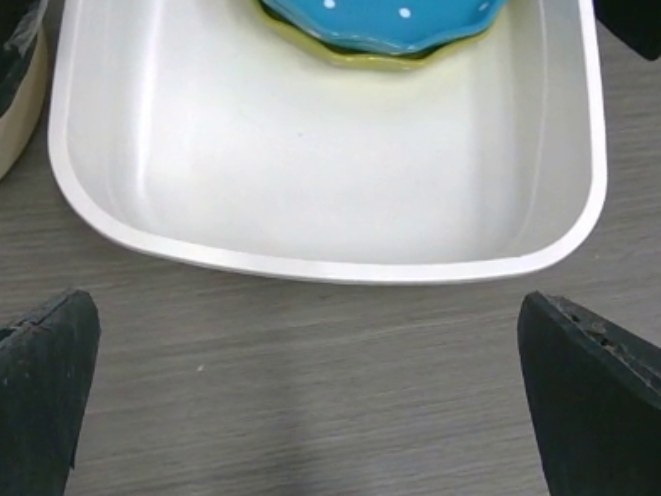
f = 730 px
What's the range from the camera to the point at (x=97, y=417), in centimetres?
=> 37.3 cm
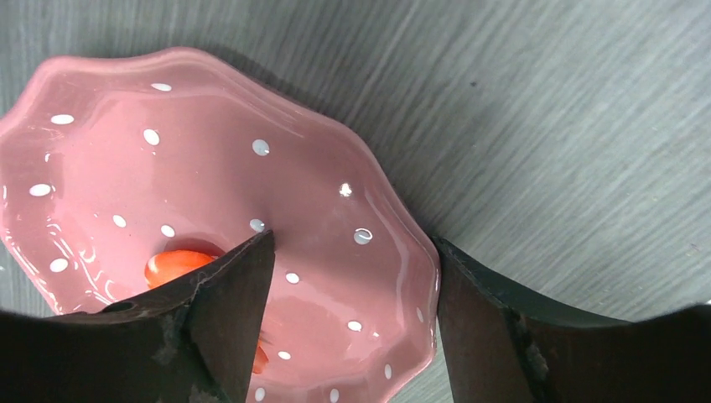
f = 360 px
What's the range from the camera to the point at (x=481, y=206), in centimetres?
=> 13.8 cm
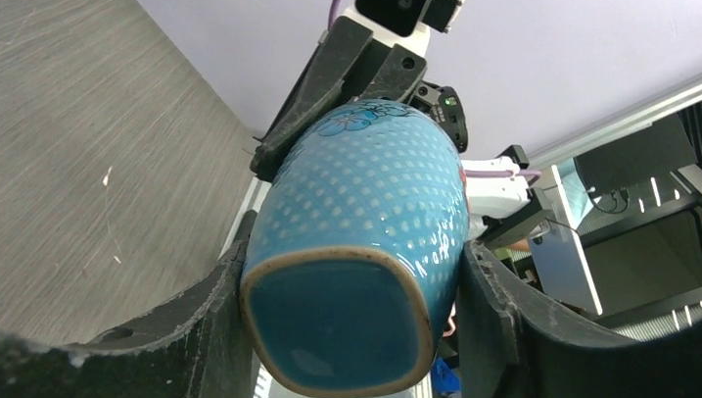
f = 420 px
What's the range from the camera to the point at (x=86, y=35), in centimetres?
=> 49.8 cm
